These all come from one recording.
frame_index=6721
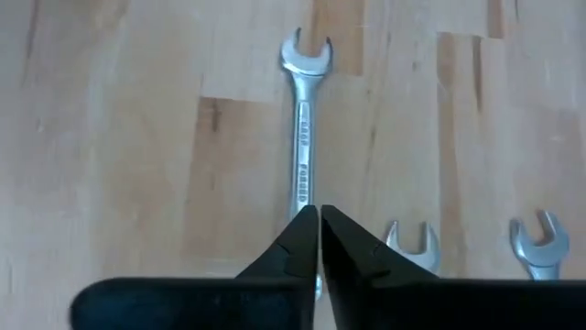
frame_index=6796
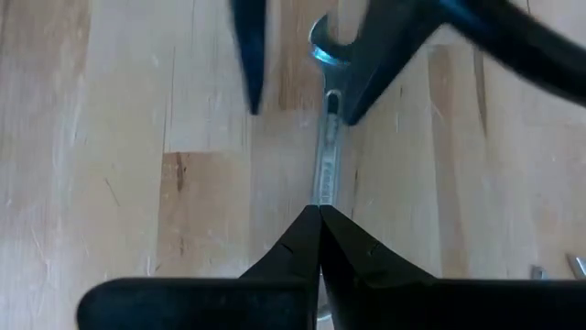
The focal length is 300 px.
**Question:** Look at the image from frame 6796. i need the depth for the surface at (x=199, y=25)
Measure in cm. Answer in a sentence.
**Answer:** The distance between the camera and the surface at (x=199, y=25) comes out to 15.3 cm.

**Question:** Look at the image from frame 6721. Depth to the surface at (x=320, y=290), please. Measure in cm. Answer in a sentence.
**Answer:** The z-distance from the camera to the surface at (x=320, y=290) is 14.4 cm.

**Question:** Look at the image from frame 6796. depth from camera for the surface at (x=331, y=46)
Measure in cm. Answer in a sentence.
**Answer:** The surface at (x=331, y=46) lies at roughly 14.9 cm from the camera.

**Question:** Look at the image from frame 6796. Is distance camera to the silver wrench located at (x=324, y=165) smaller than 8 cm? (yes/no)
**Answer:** no

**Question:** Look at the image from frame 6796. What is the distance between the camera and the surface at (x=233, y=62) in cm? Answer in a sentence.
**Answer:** The camera depth at the surface at (x=233, y=62) is 15.0 cm.

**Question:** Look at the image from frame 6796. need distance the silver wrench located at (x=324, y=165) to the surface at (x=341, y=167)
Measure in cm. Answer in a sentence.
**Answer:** distance from the silver wrench located at (x=324, y=165) to the surface at (x=341, y=167) is roughly 0.8 cm

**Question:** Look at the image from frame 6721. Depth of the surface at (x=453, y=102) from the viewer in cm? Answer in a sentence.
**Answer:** The surface at (x=453, y=102) lies at roughly 16.8 cm from the camera.

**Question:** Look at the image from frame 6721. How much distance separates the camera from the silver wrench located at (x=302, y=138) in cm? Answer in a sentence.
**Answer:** Measured from the camera, the silver wrench located at (x=302, y=138) is 15.5 cm away.

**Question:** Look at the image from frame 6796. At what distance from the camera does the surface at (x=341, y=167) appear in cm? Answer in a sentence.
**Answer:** As far as I can tell, the surface at (x=341, y=167) is 14.1 cm from the camera.

